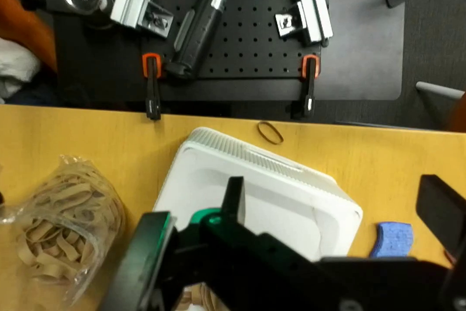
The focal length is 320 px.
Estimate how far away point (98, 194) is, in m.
0.432
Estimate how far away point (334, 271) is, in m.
0.093
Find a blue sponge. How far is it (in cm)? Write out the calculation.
Pixel: (394, 233)
Opposite edges: (377, 239), (412, 239)
Size in the image = 412 - 377 = 35 px
Physical size: about 6.7 cm
Distance = focal length * physical size / size in the image = 320 * 6.7 / 35 = 61.3 cm
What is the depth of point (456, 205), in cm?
13.4
